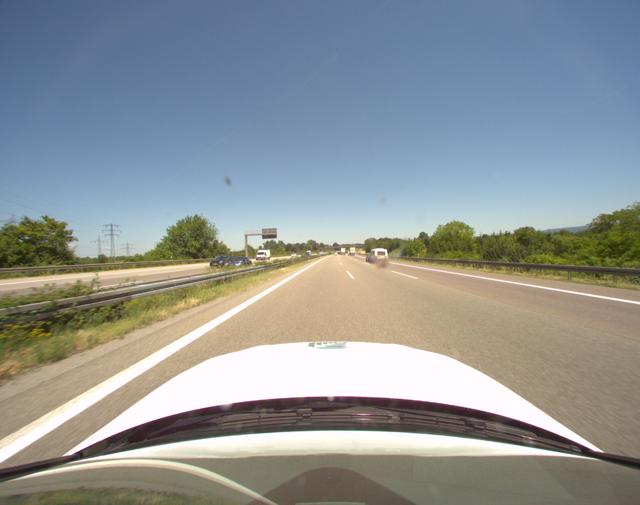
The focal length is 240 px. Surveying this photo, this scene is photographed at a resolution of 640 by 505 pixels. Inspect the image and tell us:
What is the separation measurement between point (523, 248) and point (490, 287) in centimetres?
1471

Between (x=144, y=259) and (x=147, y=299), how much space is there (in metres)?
34.9

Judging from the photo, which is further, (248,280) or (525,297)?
(248,280)

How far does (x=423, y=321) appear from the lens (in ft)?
17.3

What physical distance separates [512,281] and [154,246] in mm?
50110

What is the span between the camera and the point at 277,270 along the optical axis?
19.2m

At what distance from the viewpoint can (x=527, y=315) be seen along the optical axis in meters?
5.64

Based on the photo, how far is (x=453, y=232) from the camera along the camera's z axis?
73225mm

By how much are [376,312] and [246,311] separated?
3.38 m

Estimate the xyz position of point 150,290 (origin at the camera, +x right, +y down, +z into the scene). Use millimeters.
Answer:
(-5013, 1117, 6906)

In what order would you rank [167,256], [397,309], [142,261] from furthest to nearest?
[167,256] → [142,261] → [397,309]

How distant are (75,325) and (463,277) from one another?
16.2m

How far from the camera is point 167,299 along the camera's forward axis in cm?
771

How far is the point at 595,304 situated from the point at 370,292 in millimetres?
6395

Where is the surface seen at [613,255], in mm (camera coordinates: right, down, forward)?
(17446, 256, 14441)

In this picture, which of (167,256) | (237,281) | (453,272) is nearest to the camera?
(237,281)

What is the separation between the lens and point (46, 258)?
22222mm

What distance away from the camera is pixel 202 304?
768 centimetres

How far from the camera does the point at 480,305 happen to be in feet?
22.2

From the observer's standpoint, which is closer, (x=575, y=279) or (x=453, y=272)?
(x=575, y=279)

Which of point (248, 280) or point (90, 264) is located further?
point (90, 264)

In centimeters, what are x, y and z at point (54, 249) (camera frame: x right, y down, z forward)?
(-2620, -19, 2327)

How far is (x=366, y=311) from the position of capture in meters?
6.24
